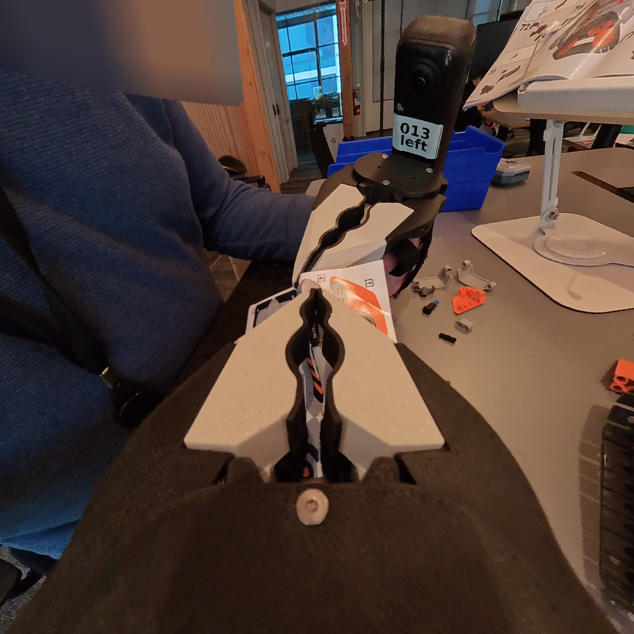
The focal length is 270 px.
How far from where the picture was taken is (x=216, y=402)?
0.238ft

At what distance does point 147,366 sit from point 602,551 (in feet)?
1.041

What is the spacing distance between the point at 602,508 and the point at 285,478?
0.610 feet

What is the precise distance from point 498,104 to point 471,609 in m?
0.499

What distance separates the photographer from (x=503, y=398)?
0.222m

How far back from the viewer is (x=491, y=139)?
46.9 centimetres

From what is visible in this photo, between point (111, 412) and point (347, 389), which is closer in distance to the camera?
point (347, 389)

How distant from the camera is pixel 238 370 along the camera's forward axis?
8.3 cm

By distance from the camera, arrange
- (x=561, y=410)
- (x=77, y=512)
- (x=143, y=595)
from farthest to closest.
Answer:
(x=77, y=512), (x=561, y=410), (x=143, y=595)

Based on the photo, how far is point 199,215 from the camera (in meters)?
0.383

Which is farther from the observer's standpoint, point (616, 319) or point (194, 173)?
point (194, 173)

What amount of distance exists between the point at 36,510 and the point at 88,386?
0.400ft

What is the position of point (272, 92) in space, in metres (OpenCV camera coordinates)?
(-0.736, -3.708, 4.556)

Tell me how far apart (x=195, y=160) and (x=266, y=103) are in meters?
5.322

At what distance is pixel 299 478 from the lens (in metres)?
0.158

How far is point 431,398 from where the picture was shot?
75 mm

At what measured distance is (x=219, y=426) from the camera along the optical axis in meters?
0.067

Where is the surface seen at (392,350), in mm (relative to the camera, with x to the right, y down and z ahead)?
(25, 11, 92)

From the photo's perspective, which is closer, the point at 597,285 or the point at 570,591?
the point at 570,591

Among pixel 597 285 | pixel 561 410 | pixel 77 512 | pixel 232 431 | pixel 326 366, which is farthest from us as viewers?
pixel 597 285

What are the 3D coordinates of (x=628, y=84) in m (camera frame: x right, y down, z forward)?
(0.257, -0.192, 0.229)

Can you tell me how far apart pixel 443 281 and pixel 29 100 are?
384 mm

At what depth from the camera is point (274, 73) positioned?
494.3 cm
